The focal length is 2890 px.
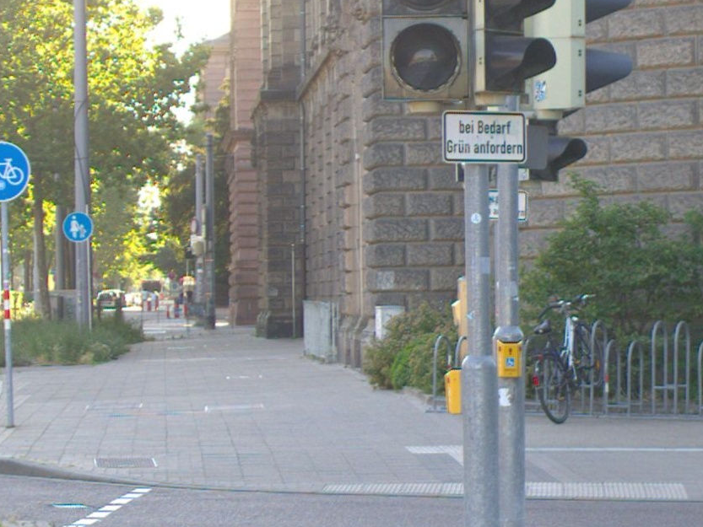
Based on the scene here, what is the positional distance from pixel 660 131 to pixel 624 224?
95.6 inches

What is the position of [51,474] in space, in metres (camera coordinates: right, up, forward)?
(-2.46, -1.72, 23.61)

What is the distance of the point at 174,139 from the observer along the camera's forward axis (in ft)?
244

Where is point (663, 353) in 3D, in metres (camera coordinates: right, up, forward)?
(3.38, -0.97, 31.34)

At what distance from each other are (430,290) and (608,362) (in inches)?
437

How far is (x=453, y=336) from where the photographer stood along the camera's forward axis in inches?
1298

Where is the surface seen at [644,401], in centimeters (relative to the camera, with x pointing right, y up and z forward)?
(308, -145, 3041)

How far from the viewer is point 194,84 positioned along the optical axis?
234 feet

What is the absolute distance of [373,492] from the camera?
2198cm

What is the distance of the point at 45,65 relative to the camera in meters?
70.0

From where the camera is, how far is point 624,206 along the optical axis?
3083 cm

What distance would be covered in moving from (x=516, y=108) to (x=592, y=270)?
18.5 meters

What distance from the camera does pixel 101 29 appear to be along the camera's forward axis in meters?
71.9

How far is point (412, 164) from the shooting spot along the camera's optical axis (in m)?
39.9

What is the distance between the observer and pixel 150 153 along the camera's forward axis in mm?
73106
